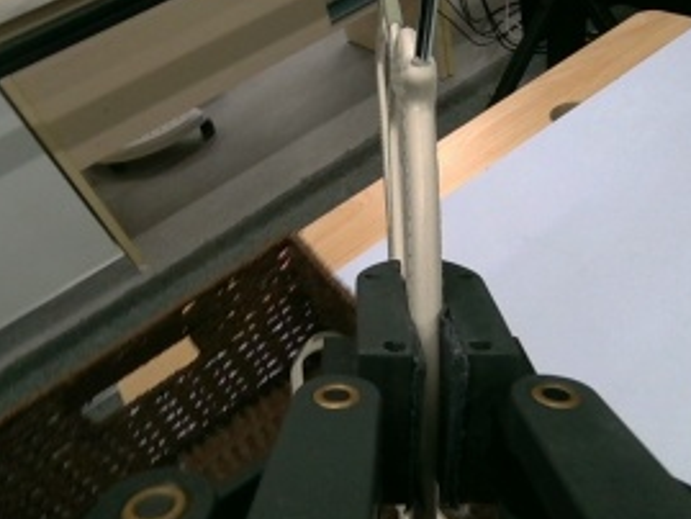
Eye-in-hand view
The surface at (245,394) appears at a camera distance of 424mm.
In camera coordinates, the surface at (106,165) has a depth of 1910mm.
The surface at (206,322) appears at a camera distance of 372mm.
